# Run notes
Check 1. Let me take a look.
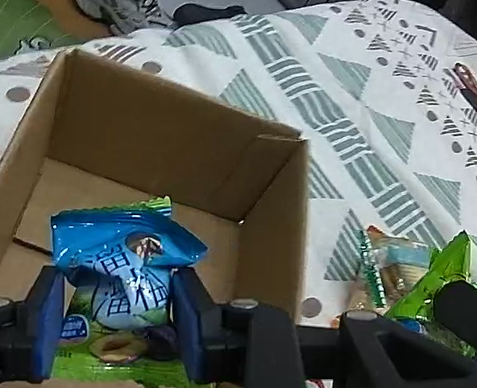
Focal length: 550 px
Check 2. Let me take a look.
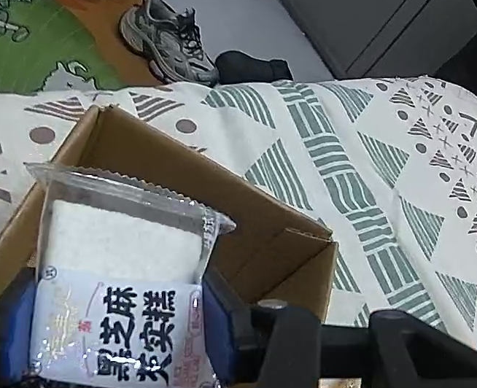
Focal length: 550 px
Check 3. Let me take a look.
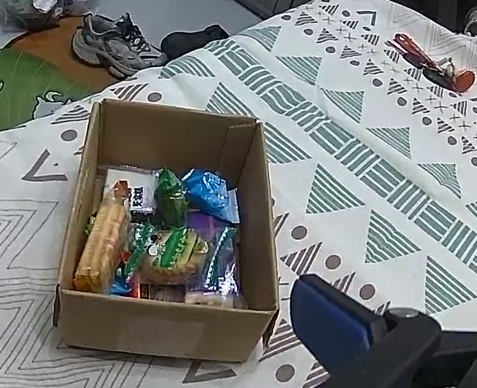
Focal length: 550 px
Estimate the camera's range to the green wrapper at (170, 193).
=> About 450 mm.
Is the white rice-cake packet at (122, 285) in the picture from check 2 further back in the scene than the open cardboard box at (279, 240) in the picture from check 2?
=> No.
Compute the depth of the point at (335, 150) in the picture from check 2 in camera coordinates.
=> About 508 mm.
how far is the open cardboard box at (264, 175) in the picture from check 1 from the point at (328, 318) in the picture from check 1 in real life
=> About 112 mm.
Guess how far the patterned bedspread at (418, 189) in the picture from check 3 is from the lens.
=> About 625 mm.
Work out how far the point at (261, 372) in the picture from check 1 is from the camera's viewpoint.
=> About 82 mm.
